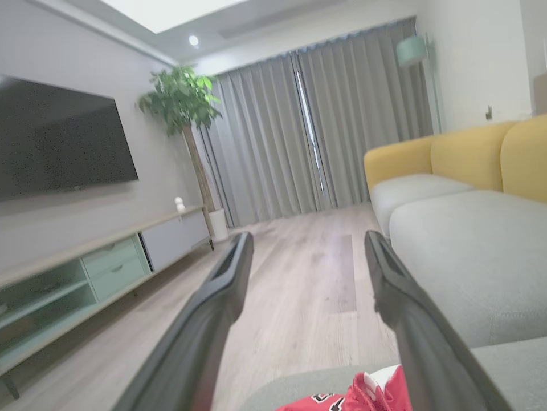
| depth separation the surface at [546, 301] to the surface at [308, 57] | 3.0 m |
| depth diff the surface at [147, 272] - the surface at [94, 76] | -0.4 m |
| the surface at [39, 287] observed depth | 1.7 m |
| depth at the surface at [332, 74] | 3.5 m |
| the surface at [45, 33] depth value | 2.2 m |
